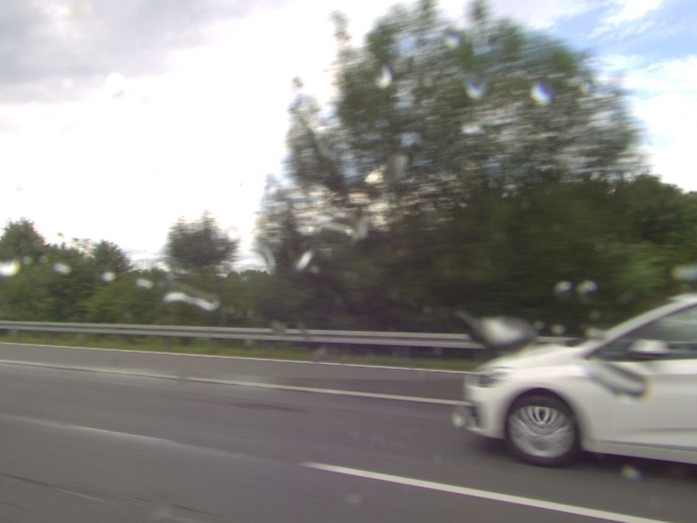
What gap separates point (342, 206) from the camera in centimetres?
1889

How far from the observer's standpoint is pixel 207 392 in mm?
9489

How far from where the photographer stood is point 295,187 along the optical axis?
17.2 metres

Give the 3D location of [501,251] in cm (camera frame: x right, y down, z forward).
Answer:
(388, -23, 1553)

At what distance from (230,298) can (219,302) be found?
469 millimetres

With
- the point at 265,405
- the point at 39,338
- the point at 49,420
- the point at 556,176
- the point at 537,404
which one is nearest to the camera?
the point at 537,404

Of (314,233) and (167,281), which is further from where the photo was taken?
(167,281)

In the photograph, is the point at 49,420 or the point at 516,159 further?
the point at 516,159

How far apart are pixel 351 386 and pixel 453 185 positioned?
25.2 ft

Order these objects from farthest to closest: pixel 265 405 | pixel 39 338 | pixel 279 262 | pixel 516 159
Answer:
pixel 39 338, pixel 279 262, pixel 516 159, pixel 265 405

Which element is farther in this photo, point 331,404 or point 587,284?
point 587,284

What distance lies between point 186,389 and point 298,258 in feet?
28.6

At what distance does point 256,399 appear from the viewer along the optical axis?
349 inches

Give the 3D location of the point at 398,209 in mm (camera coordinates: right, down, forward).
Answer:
(1234, -1273, 15400)

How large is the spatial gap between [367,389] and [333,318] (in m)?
7.47

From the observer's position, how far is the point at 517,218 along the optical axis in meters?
15.9

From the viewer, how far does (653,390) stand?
5032 millimetres

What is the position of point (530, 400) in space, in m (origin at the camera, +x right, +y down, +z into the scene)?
(1.76, 1.30, 5.85)

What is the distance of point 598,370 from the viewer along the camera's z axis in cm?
534

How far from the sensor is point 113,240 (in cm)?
6100

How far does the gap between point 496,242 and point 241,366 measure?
7.80m

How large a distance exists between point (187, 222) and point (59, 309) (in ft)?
25.6

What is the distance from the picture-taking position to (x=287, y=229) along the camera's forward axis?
62.8ft
